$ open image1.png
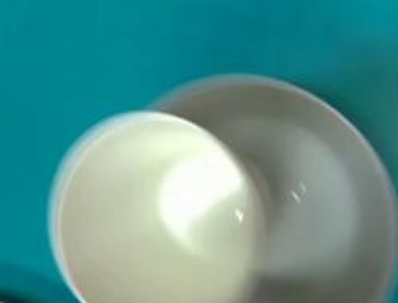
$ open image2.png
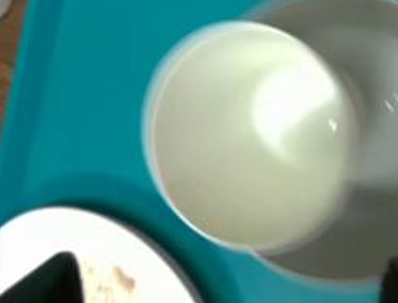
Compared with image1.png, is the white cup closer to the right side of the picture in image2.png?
yes
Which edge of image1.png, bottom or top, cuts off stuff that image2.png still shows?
bottom
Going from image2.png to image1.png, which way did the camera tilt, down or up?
up
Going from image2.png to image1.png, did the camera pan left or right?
right
